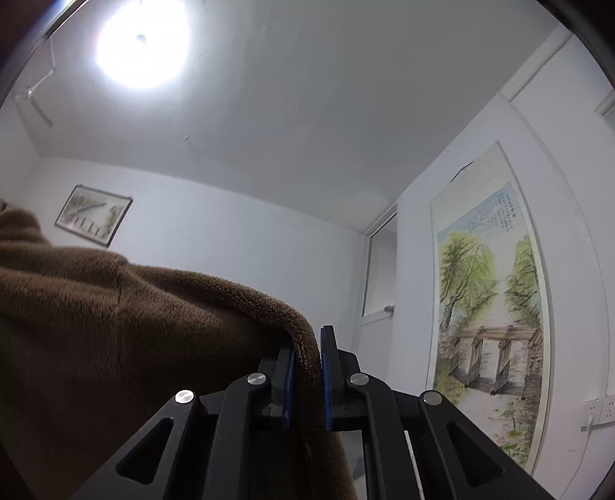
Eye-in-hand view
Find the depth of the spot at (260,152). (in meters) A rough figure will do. 2.1
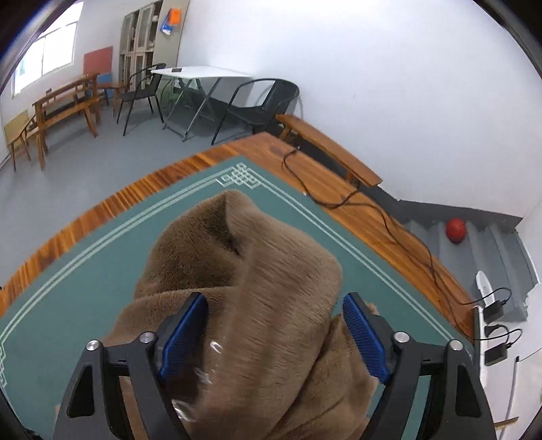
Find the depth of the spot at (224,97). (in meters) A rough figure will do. 1.9
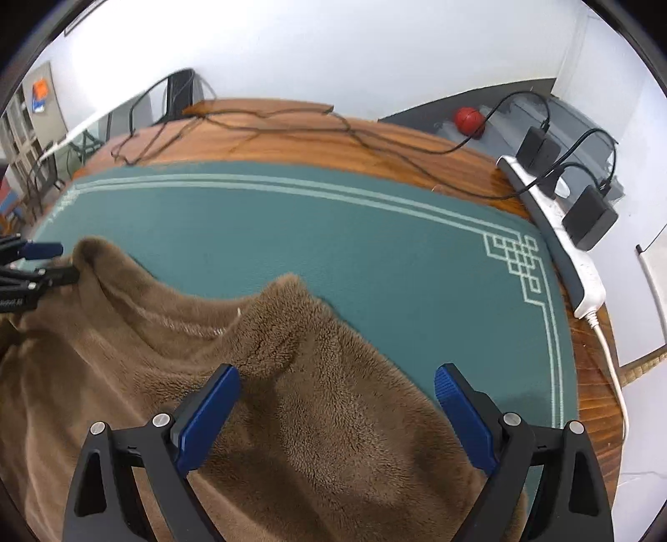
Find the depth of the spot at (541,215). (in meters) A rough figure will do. 0.2
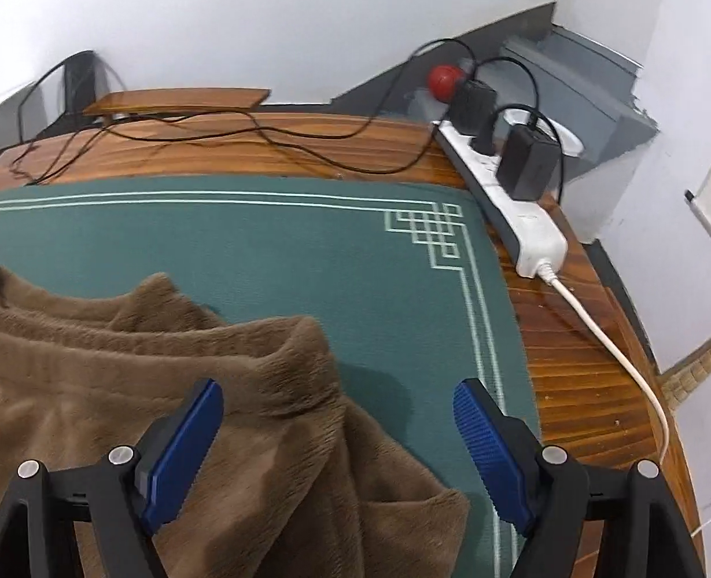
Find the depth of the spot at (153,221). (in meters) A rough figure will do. 0.3
